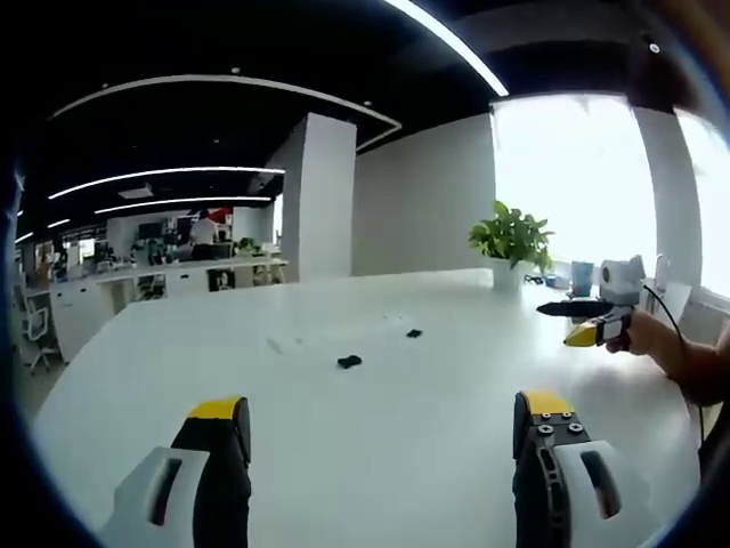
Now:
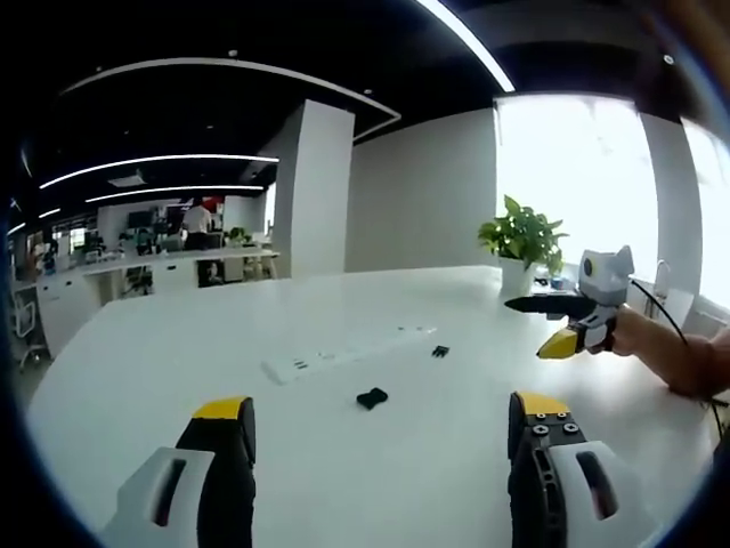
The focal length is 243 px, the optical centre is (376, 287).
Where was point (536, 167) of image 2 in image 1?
[533, 169]
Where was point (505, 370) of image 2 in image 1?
[470, 348]
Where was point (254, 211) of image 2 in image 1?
[263, 222]
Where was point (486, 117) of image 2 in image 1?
[483, 122]
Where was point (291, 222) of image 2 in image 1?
[298, 231]
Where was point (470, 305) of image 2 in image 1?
[456, 301]
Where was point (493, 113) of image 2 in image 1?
[490, 118]
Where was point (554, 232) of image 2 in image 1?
[541, 231]
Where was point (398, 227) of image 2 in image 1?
[402, 234]
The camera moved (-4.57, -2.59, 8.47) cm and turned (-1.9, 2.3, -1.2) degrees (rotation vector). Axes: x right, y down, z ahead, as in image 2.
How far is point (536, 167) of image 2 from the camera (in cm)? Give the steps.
Same point in image 1: (533, 169)
Lens distortion: too large to triangulate
Estimated depth ≈ 177.1 cm
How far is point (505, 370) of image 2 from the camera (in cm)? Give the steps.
Same point in image 1: (470, 348)
Lens distortion: too large to triangulate
Estimated depth ≈ 29.4 cm
